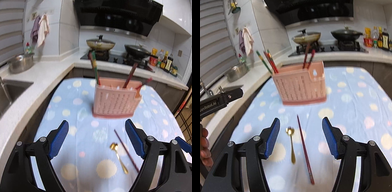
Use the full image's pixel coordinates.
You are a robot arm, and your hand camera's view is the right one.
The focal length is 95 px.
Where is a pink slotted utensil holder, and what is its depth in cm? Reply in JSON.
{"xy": [300, 87], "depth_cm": 32.7}
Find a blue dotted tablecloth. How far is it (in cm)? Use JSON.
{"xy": [361, 100], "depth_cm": 31.8}
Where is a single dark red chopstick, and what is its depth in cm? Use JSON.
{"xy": [305, 149], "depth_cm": 23.1}
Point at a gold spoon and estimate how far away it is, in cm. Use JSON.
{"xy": [292, 145], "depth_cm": 25.1}
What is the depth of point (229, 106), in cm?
38.9
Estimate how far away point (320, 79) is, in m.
0.305
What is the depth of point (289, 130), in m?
0.280
